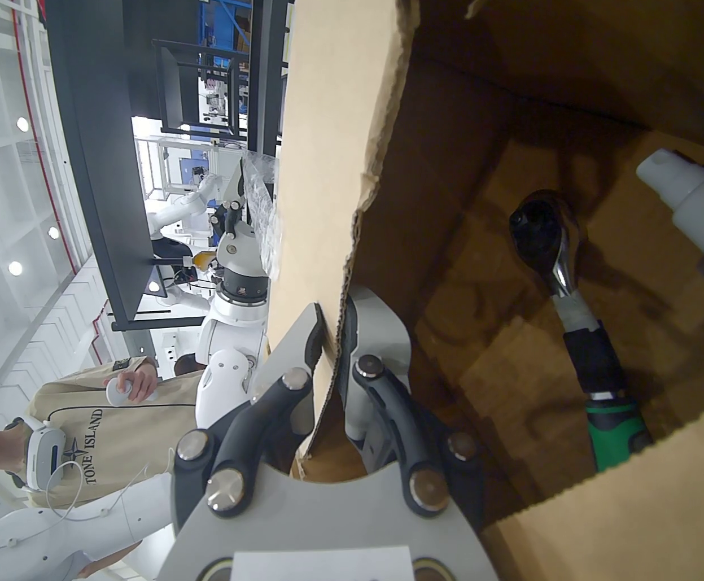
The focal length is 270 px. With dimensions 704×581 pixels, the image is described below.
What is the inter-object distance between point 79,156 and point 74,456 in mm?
742

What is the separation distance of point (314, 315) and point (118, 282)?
69.1 cm

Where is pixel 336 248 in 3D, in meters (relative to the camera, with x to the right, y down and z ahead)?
(-0.006, -0.015, 0.098)

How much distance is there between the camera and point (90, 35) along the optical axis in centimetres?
40.6

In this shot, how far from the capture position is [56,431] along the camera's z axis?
625mm

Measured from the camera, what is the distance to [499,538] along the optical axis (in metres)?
0.068

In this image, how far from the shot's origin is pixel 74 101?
38.7 cm

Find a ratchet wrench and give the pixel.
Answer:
(558, 259)

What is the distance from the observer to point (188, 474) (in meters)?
0.063

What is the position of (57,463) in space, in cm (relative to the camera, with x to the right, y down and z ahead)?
(-75.0, 44.6, 62.0)

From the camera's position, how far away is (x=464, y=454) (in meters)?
0.066

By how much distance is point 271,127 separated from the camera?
49.9 centimetres

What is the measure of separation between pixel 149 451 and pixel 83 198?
0.653 meters

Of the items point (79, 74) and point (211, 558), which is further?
point (79, 74)

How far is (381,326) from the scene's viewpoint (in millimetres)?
94

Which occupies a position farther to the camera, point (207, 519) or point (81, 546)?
point (81, 546)

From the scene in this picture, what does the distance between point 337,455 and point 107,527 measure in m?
0.472

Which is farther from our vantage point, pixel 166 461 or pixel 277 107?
pixel 166 461
